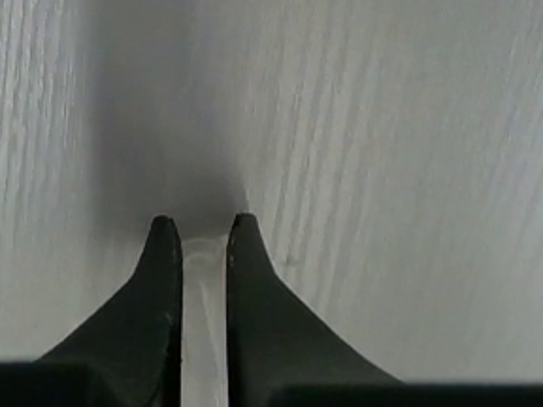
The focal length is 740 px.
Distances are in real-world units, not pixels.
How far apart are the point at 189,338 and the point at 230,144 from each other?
64 mm

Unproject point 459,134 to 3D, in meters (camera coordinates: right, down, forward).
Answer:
(0.038, -0.014, 0.152)

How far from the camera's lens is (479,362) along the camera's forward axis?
0.184 m

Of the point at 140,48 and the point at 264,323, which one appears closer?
the point at 264,323

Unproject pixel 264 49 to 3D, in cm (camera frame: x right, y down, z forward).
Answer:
(-0.1, -2.8, 13.6)

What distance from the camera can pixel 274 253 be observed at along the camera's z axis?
0.159 meters

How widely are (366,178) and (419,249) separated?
0.074ft

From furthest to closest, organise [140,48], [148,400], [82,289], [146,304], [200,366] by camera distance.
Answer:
[82,289] > [140,48] > [146,304] > [200,366] > [148,400]

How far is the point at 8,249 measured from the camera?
0.148 metres

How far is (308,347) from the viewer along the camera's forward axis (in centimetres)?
8.5

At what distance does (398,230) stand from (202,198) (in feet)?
0.141

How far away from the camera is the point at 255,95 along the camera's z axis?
0.140m

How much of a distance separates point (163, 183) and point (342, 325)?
55 millimetres

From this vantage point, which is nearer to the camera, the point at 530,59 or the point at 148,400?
the point at 148,400

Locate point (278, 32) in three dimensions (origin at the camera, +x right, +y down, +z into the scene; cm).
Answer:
(0.1, -3.1, 13.5)

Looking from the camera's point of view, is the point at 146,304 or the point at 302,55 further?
the point at 302,55

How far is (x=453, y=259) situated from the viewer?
16.7cm

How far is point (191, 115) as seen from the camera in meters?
0.140

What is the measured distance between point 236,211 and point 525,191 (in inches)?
2.42

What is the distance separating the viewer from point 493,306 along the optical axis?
176 millimetres

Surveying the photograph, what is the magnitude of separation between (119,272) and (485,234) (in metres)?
0.079

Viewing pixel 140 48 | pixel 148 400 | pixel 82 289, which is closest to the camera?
pixel 148 400

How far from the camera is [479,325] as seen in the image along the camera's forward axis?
0.178 meters
